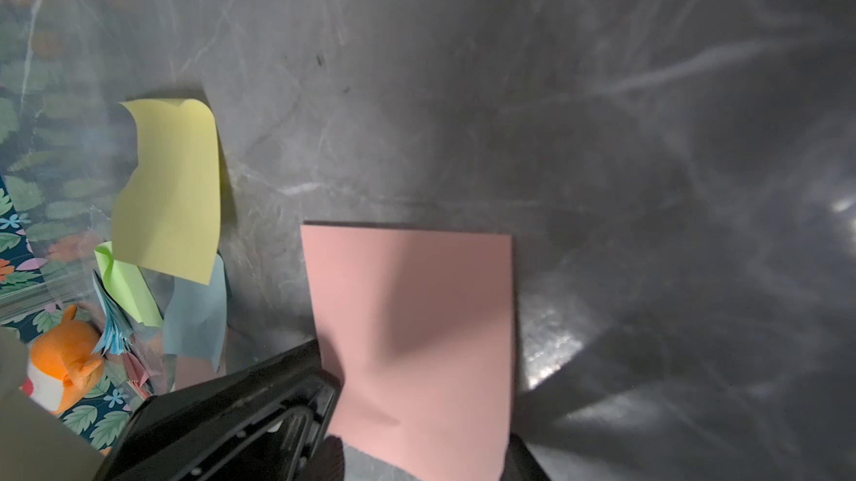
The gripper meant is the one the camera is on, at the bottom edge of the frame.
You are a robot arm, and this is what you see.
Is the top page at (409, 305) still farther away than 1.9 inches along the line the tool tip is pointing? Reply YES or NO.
NO.
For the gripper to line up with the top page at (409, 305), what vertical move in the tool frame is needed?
1.3 inches up.
